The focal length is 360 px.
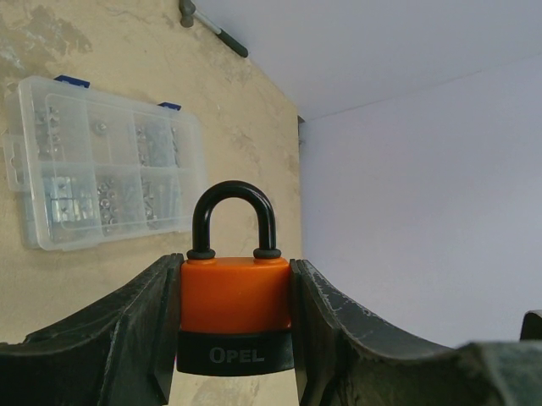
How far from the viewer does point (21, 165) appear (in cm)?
26.9

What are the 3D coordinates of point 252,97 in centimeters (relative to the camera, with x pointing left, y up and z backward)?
(3.4, 19.2, -66.3)

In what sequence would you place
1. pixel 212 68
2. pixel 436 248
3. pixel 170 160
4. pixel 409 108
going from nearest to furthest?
pixel 170 160, pixel 212 68, pixel 436 248, pixel 409 108

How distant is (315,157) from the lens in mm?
859

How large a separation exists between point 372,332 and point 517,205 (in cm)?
68.4

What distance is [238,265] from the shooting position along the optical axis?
13.3 centimetres

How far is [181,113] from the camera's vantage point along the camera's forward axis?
41.5cm

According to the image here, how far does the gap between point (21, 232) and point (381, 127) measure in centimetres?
70.1

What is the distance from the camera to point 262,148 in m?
0.67

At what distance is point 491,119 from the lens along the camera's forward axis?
2.258 ft

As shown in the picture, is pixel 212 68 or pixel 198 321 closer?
pixel 198 321

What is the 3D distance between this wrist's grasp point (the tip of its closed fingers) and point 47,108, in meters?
0.23

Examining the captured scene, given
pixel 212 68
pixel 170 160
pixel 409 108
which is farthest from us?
pixel 409 108

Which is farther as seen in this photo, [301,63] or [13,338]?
[301,63]

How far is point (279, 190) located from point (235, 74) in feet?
0.74

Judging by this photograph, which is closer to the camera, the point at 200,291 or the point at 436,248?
the point at 200,291

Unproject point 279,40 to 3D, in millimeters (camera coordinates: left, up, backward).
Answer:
(-13, 285, -637)

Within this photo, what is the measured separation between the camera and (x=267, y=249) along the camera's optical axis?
0.14 metres

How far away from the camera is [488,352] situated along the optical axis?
1.32 inches

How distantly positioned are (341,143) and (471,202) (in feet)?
0.96

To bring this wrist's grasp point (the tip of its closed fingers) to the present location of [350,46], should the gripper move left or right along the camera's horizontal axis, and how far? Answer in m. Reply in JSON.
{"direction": "right", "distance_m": 0.155}

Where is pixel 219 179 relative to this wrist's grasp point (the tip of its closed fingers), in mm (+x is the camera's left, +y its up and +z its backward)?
(62, 60, -389)

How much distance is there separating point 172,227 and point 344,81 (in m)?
0.53

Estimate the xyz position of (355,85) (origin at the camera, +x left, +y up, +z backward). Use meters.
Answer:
(-0.174, 0.243, -0.764)

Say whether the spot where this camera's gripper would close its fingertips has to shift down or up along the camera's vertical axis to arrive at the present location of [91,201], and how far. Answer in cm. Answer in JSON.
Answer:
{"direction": "up", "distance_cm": 2.7}

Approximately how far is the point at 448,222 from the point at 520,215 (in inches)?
4.33

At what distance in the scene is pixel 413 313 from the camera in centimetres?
66.5
